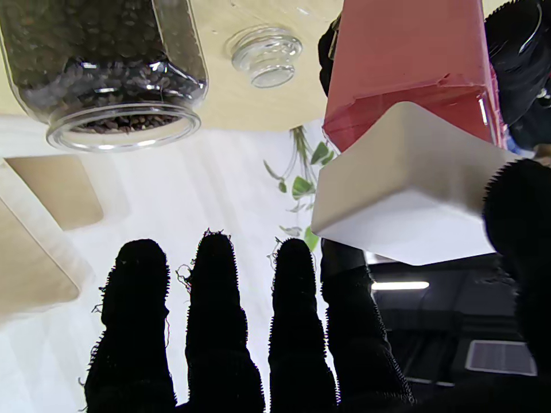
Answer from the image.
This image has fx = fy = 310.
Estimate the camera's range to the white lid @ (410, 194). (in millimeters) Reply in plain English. In this image, the depth of the white lid @ (410, 194) is roughly 78mm.
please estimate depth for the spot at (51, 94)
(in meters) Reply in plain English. The range from the camera to the spot at (51, 94) is 0.182m.
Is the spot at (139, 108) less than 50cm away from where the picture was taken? yes
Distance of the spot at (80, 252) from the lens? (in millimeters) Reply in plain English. The camera sees the spot at (80, 252) at a depth of 474mm.
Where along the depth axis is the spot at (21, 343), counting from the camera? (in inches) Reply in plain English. The spot at (21, 343) has a depth from the camera of 15.5in.
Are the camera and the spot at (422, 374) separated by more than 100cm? yes
